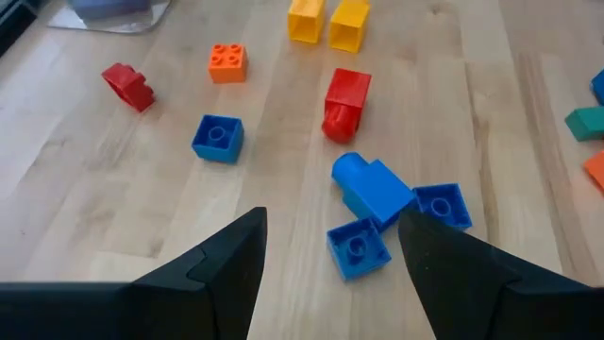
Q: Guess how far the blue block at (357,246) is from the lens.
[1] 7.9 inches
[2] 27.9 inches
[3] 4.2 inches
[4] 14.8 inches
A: [1]
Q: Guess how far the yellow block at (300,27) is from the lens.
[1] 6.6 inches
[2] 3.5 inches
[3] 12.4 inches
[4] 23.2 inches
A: [3]
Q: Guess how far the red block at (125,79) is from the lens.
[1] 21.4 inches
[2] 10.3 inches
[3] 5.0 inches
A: [2]
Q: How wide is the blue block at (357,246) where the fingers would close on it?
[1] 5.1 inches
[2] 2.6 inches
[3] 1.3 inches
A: [3]
